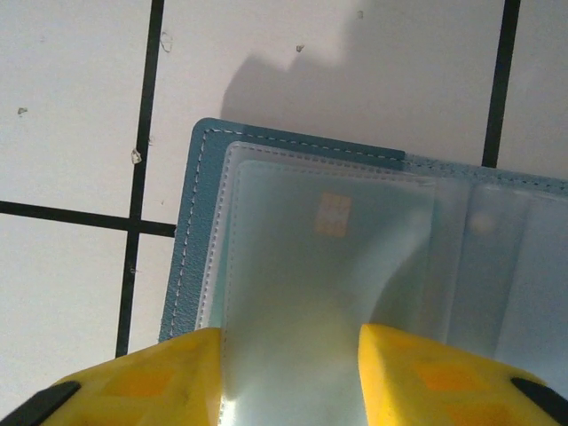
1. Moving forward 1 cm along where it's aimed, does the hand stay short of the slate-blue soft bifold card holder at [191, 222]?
Yes
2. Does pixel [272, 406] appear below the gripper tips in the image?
Yes
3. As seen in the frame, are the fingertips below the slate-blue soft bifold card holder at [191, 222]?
Yes
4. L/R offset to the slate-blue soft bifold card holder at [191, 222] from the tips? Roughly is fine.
Left 3 cm
